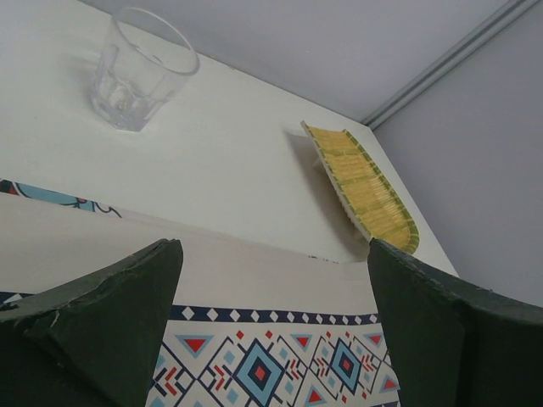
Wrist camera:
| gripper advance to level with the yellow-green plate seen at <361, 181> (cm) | 26.2 |
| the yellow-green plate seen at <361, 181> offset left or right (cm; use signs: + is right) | 12.8 |
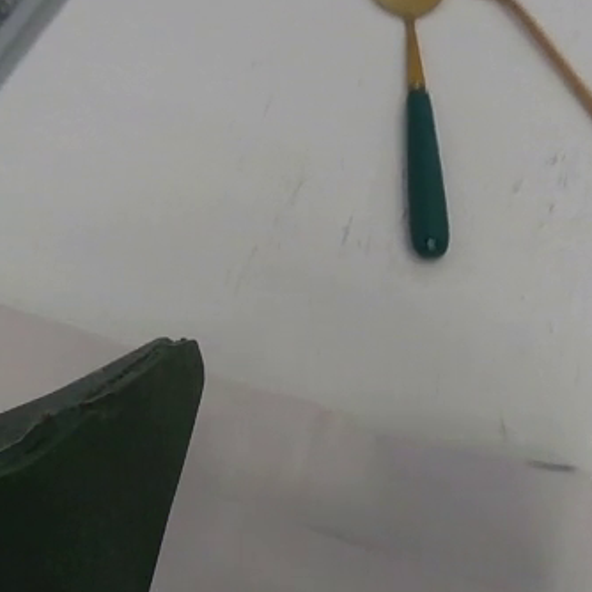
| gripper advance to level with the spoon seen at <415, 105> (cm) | 16.5 |
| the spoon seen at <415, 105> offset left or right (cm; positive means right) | 0.7 |
